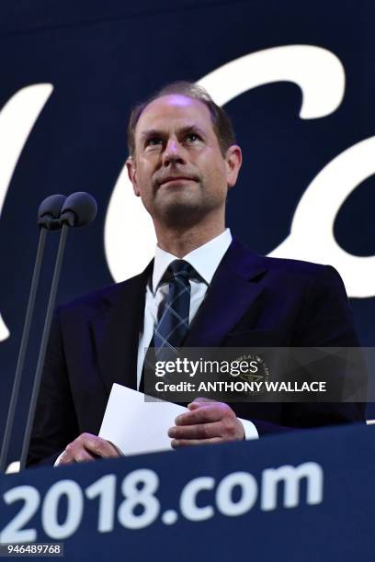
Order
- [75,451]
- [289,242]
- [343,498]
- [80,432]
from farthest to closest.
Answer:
[289,242] → [80,432] → [75,451] → [343,498]

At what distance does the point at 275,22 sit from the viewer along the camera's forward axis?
7.62m

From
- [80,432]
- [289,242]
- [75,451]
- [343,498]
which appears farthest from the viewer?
[289,242]

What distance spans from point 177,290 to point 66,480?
219cm

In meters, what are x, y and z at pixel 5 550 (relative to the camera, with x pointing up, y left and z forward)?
(-0.30, 0.20, 2.72)

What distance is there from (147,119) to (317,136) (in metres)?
2.16

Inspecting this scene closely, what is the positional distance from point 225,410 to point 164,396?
0.70 meters

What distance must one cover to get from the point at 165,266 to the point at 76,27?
321 cm

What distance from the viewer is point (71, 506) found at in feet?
8.75

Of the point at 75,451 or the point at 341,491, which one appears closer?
the point at 341,491

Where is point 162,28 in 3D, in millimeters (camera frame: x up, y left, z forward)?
(825, 83, 7926)

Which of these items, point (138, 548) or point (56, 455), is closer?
point (138, 548)

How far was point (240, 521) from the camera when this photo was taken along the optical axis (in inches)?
99.0

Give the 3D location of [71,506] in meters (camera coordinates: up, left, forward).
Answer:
(-0.25, 0.13, 2.67)

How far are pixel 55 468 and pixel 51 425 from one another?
78.2 inches

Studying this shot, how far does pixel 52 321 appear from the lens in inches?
201

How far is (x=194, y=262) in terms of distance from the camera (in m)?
5.02

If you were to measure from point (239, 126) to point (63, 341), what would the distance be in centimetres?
268

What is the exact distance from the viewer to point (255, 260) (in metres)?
5.01

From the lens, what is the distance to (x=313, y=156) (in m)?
7.25

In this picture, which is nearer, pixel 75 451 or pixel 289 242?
pixel 75 451

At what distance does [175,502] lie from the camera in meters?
2.57

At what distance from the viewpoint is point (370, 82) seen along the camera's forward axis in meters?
7.24
